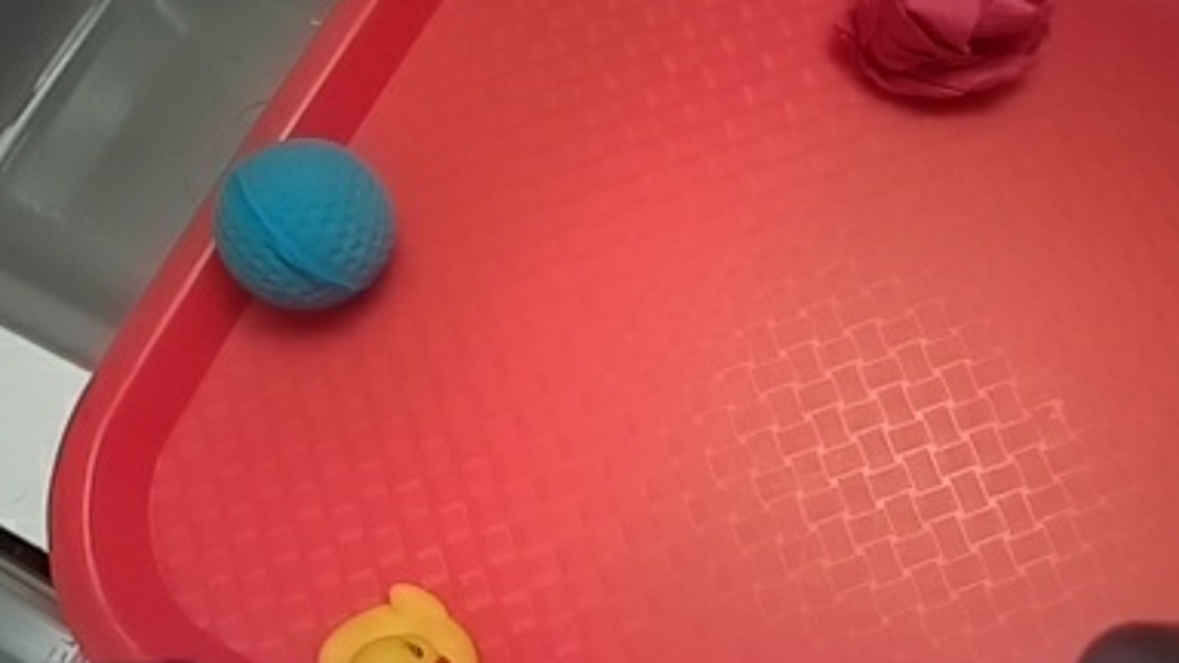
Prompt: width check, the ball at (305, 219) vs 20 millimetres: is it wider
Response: Yes

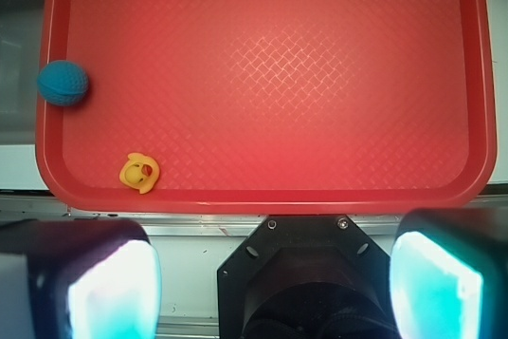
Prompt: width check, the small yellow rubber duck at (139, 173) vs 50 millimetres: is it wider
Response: No

